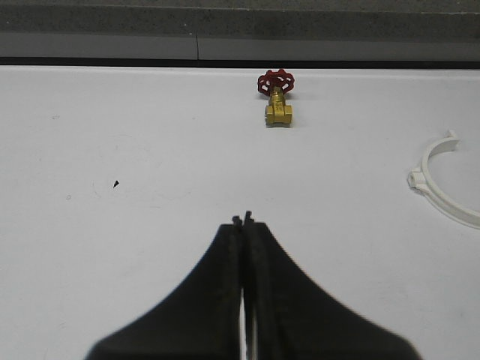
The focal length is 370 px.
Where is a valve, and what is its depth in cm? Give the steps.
Position in the image: (275, 84)
Edges: (274, 126), (276, 71)
Size in pixels = sqrt((276 - 274)^2 + (126 - 71)^2) = 55 px
Physical size: about 7.2 cm
Depth = focal length * physical size / size in pixels = 370 * 7.2 / 55 = 48.4 cm
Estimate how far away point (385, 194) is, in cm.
42.1
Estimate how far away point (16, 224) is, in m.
0.383
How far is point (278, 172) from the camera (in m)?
0.439
